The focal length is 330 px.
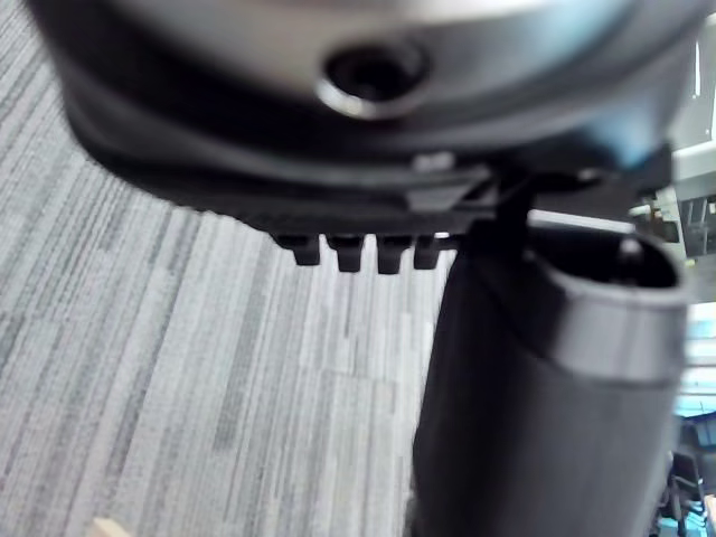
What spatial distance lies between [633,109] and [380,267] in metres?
0.087

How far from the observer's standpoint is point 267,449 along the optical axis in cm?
49.3

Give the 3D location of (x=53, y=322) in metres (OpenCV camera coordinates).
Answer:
(-0.314, 0.032, 0.327)

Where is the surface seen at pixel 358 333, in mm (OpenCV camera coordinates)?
(-27, 91, 680)

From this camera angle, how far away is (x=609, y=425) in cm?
4.5

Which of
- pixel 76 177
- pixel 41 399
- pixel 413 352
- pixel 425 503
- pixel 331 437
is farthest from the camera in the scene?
pixel 413 352

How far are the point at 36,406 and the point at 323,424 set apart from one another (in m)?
0.377

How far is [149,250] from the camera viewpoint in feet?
1.319

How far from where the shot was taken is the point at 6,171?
1.022 feet

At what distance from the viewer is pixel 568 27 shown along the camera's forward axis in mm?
36

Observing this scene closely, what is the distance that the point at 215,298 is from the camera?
1.504 feet

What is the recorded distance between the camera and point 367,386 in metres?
0.680

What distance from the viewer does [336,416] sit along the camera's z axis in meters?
0.604

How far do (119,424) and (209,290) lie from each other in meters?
0.179

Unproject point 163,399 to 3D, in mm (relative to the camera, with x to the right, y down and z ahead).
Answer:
(-245, 130, 395)

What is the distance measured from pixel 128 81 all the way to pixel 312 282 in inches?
22.28

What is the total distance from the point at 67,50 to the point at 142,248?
431mm

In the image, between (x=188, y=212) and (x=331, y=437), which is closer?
(x=188, y=212)

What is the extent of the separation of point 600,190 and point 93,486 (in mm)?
477

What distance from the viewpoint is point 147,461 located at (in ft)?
1.231

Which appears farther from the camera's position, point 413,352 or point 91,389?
point 413,352

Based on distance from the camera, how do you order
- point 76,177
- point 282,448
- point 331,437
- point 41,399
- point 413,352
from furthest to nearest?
point 413,352 > point 331,437 > point 282,448 > point 76,177 > point 41,399
